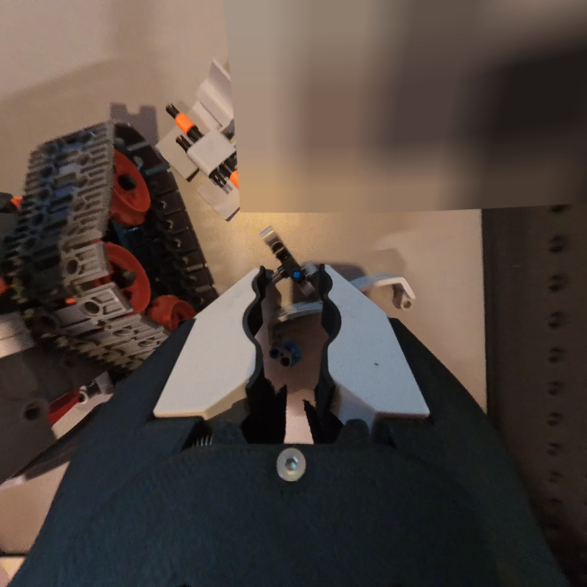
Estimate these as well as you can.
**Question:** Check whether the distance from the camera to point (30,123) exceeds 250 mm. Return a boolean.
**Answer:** false

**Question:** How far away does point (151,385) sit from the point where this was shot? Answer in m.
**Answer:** 0.069

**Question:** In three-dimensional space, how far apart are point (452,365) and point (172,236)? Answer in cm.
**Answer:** 20.1

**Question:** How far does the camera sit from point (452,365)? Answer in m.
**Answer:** 0.168

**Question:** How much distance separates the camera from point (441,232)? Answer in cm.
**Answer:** 15.2

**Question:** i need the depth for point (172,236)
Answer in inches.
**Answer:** 5.9

